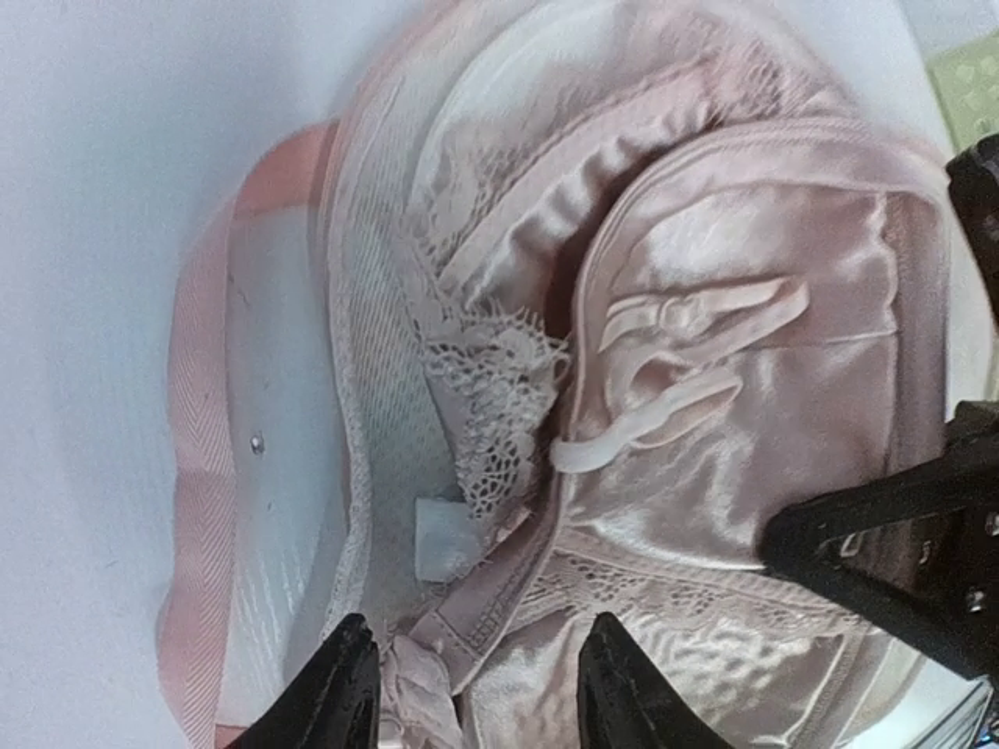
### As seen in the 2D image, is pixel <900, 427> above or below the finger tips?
above

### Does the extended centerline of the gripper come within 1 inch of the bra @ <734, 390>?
no

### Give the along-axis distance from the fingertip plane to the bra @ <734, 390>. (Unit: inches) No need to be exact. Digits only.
2

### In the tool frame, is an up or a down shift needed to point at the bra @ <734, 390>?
up

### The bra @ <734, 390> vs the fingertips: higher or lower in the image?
higher

